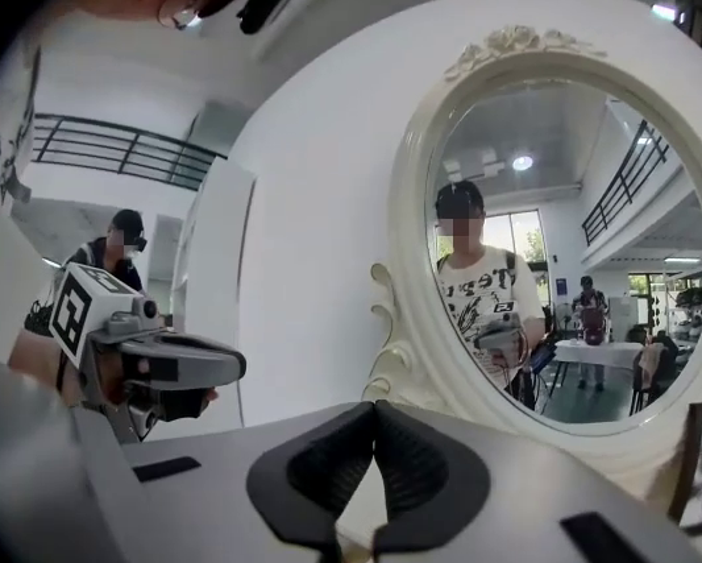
Depth check: which is nearer the camera, the spot at pixel x=484, y=161 or the spot at pixel x=266, y=307?
A: the spot at pixel x=266, y=307 B: the spot at pixel x=484, y=161

B

Depth check: which is nearer the camera, the spot at pixel x=427, y=266 or the spot at pixel x=337, y=232?
A: the spot at pixel x=337, y=232 B: the spot at pixel x=427, y=266

B

Depth check: which is nearer the camera, the spot at pixel x=428, y=149 or the spot at pixel x=353, y=133?
A: the spot at pixel x=353, y=133 B: the spot at pixel x=428, y=149

B

If I'm looking through this camera, how far away is the spot at pixel x=530, y=256?
A: 12.2 centimetres B: 7.0 centimetres C: 36.9 centimetres D: 21.2 centimetres

D

